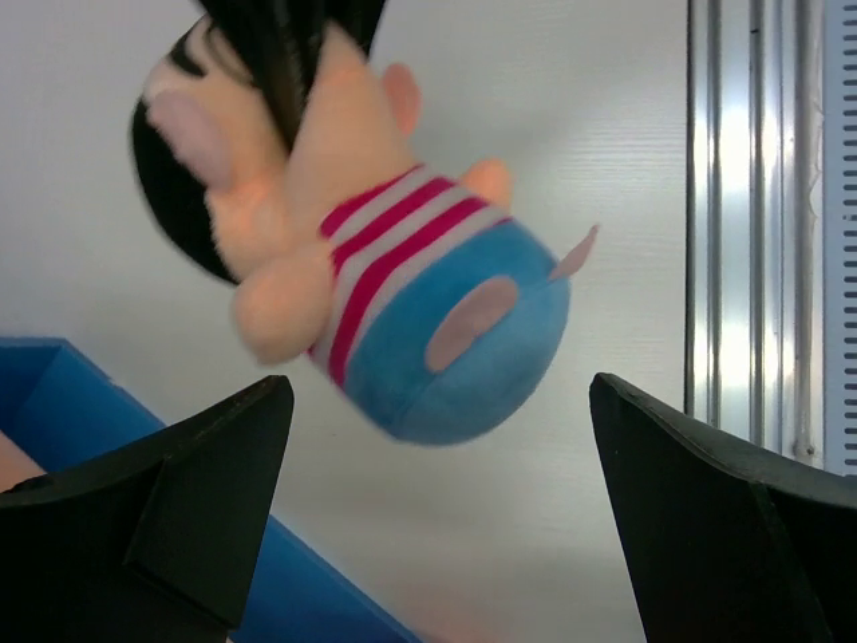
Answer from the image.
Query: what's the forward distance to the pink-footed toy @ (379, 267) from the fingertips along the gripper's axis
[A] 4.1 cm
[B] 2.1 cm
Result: [B]
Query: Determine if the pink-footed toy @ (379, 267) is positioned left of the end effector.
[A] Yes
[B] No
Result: [A]
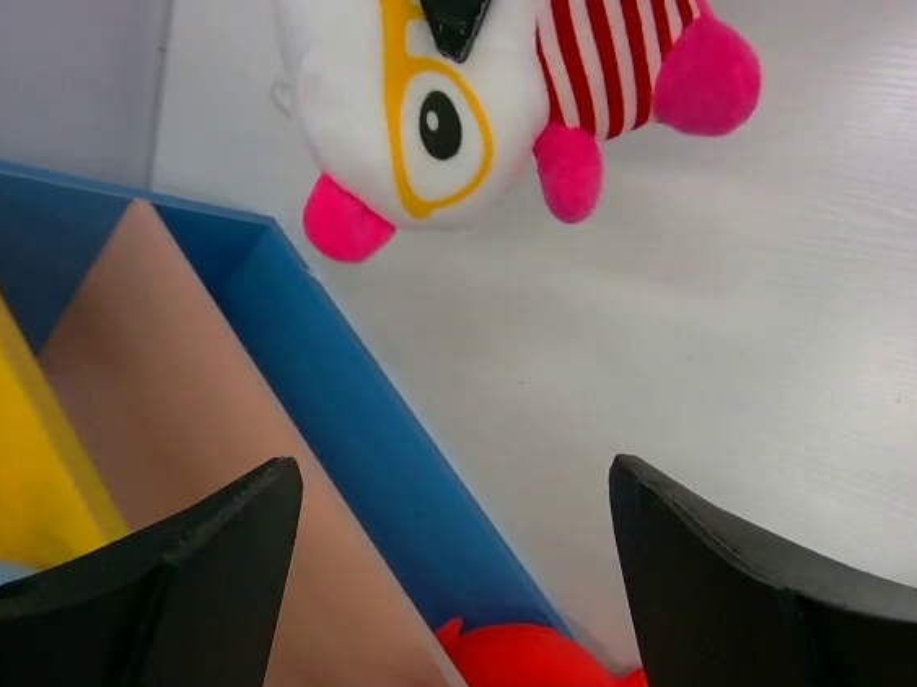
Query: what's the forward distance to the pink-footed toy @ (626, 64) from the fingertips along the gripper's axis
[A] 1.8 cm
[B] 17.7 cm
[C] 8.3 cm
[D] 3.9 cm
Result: [B]
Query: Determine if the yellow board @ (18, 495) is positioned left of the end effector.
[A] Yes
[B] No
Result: [A]
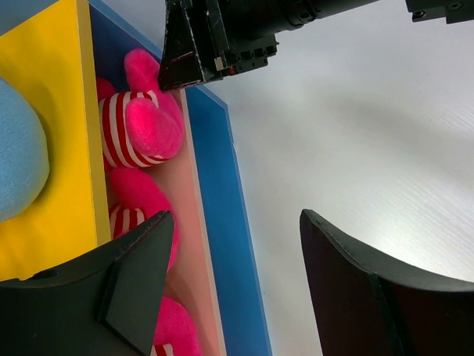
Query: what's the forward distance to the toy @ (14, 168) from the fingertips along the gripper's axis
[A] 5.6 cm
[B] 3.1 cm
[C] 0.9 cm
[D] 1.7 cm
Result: [B]
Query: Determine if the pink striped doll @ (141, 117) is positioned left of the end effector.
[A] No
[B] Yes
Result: [B]
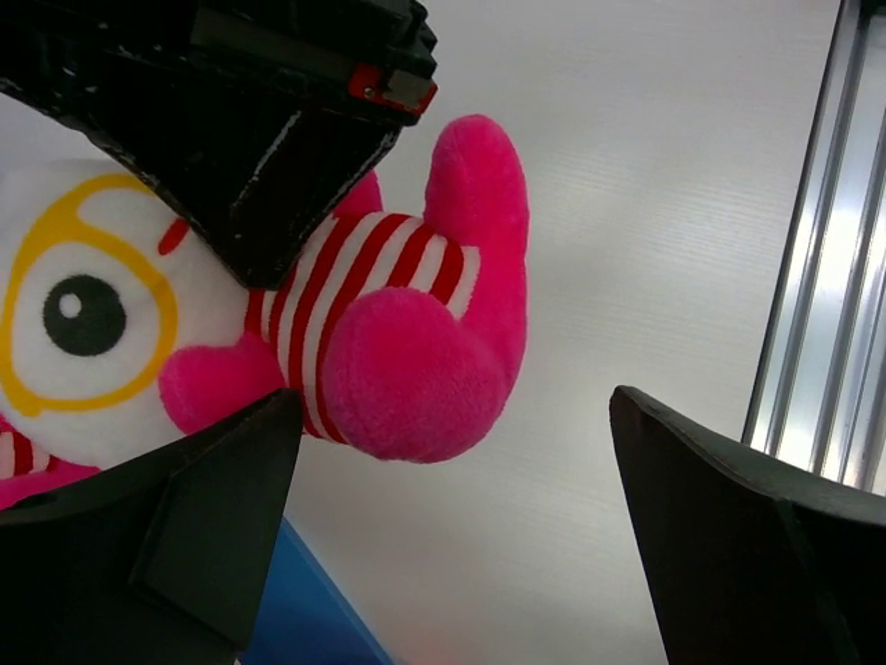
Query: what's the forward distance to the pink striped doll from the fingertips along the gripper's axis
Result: 0.9 cm
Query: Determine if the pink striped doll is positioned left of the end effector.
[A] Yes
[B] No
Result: [A]
